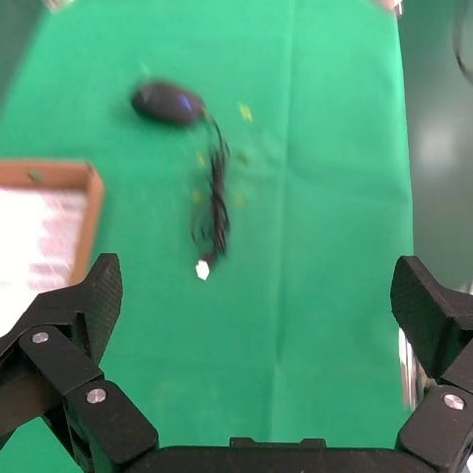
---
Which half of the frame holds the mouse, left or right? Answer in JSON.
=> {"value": "left"}
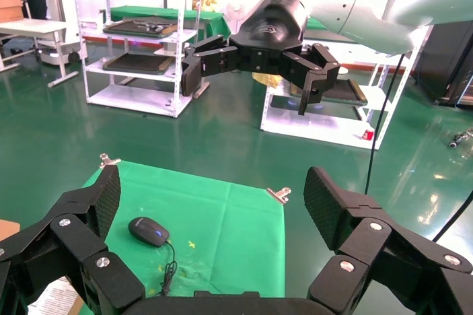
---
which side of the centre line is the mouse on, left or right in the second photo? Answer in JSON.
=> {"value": "left"}
